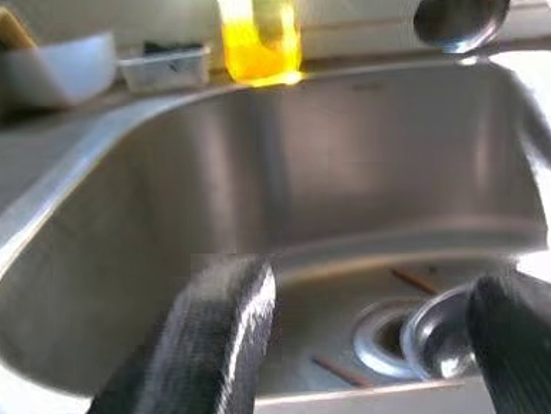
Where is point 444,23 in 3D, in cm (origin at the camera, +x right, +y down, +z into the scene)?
(8.8, -9.5, 29.9)

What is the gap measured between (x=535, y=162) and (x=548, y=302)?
0.519 meters

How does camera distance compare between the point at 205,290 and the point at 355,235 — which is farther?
the point at 355,235

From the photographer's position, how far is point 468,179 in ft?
1.916

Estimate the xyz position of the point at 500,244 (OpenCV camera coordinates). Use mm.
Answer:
(229, 38, 576)

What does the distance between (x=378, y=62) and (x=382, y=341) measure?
0.900ft

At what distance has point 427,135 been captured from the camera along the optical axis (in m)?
0.573

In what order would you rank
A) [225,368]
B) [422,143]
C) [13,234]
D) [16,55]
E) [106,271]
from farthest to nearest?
1. [422,143]
2. [16,55]
3. [106,271]
4. [13,234]
5. [225,368]

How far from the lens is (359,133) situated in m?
0.575

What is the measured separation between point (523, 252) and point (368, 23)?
11.08 inches

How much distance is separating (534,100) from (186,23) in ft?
1.145

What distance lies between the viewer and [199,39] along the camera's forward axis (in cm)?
61.0

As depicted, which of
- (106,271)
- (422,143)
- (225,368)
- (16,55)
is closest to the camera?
(225,368)

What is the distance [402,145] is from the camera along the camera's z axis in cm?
57.7

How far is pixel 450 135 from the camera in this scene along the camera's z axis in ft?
1.874

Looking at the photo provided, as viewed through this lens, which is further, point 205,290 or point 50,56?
point 50,56

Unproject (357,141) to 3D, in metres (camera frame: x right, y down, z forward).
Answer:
(0.081, -0.065, 0.577)

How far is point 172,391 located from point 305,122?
518 millimetres

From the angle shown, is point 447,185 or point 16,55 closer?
point 16,55

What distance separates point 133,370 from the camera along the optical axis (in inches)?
2.67

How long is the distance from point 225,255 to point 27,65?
0.741ft

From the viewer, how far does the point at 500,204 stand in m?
0.580

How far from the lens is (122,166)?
42.1 cm
